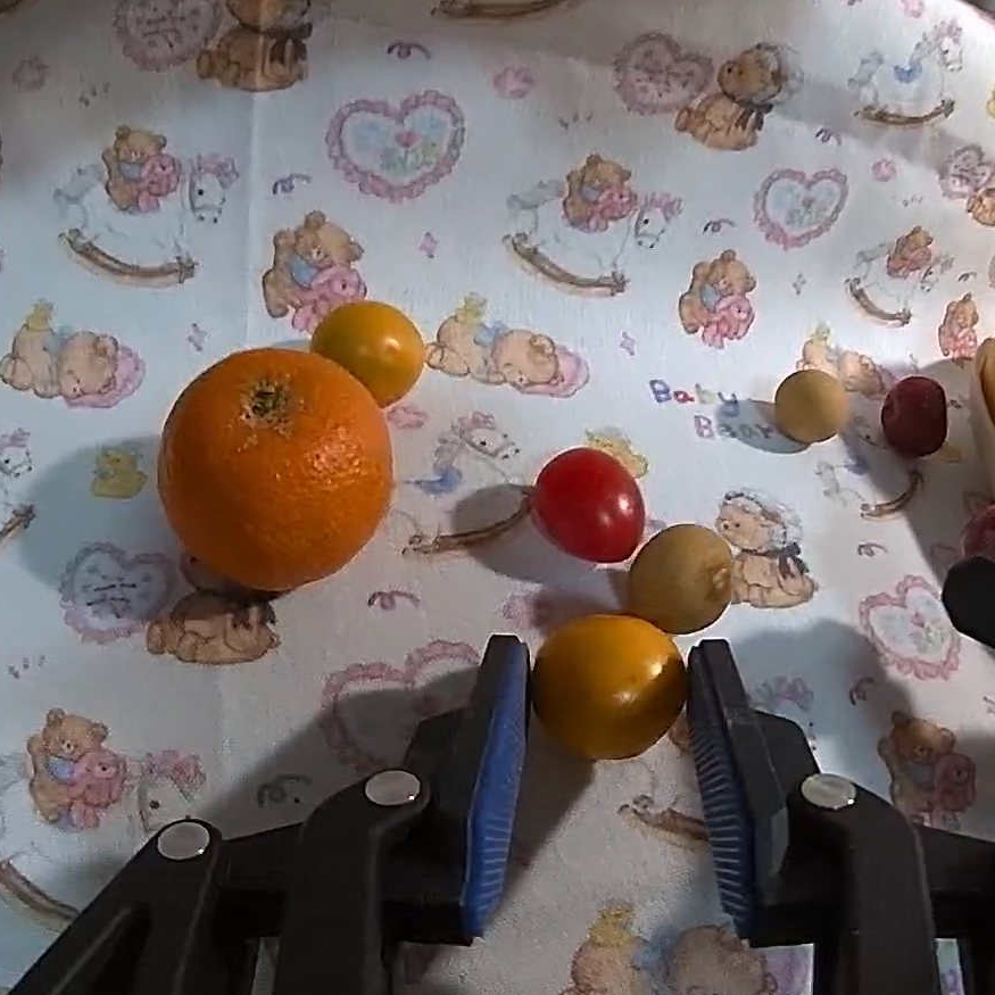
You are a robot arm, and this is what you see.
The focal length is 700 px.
To fit around the cherry tomato at (588, 500), the fingers should spread 3 centimetres.
Seen from the camera, of the dark red fruit at (917, 419) and the cherry tomato at (588, 500) the further one is the dark red fruit.
